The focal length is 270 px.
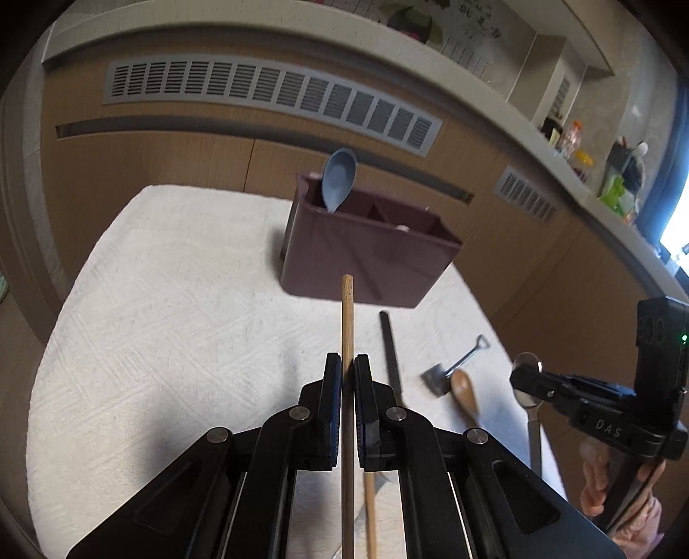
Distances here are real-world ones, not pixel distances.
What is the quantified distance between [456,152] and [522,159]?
18.6 cm

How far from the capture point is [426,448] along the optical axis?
0.203 ft

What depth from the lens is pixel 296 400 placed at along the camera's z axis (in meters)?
0.20

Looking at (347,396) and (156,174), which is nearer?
(347,396)

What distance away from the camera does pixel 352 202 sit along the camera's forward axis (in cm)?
28.9

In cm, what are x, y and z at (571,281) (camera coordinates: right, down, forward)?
(67.5, -2.9, 57.5)

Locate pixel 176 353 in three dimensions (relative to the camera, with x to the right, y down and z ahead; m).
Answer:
(-0.138, 0.051, 0.181)

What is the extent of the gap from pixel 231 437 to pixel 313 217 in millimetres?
183

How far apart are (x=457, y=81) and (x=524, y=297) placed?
713 mm

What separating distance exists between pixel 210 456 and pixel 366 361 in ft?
0.25

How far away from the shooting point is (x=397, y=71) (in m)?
0.30

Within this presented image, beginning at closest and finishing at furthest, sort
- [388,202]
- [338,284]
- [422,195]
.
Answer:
1. [338,284]
2. [388,202]
3. [422,195]

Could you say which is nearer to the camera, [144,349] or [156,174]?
[144,349]

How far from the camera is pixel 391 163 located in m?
0.43

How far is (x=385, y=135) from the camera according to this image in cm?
38.1

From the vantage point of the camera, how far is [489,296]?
2.500 feet

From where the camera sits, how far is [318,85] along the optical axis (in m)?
0.31
